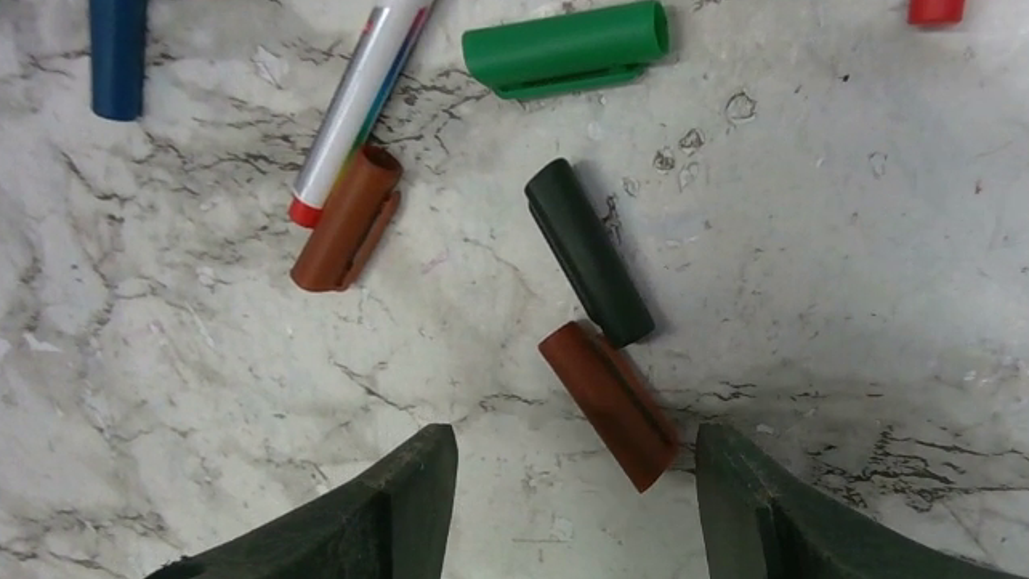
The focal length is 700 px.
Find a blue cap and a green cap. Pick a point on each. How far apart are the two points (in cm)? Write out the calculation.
Blue cap: pixel (116, 47), depth ≈ 18.2 cm
Green cap: pixel (573, 52), depth ≈ 13.7 cm
Offset in the image plane ≈ 12.6 cm
Depth offset = 18.2 − 13.7 = 4.5 cm
Straight-line distance = √(offset in the image plane² + depth offset²) = √(12.6² + 4.5²) = 13.4 cm
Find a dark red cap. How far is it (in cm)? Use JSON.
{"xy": [922, 18], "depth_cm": 11.5}
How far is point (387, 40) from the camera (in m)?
0.151
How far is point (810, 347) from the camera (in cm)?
14.7
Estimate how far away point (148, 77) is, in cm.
19.2
